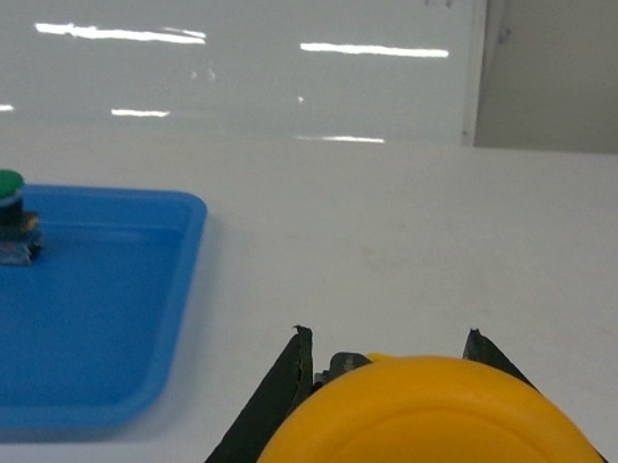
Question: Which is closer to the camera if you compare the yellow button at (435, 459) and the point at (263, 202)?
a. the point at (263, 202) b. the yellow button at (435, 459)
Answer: b

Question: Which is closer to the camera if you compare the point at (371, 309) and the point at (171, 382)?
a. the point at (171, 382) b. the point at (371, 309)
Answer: a

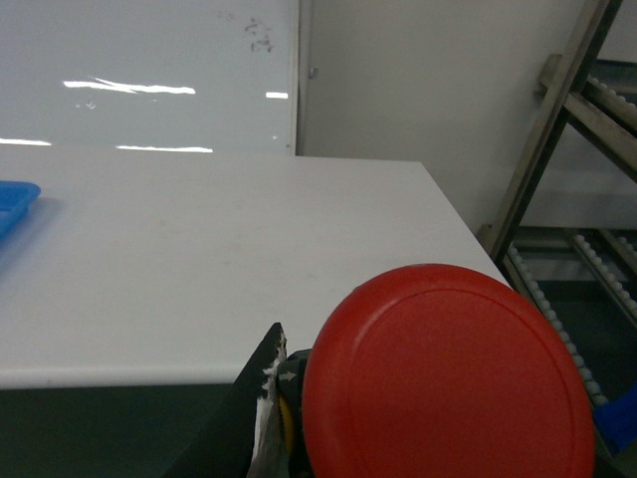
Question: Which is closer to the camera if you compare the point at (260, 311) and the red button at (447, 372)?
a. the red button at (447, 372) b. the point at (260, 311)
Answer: a

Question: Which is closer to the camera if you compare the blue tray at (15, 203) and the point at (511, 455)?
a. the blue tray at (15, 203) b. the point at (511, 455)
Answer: b

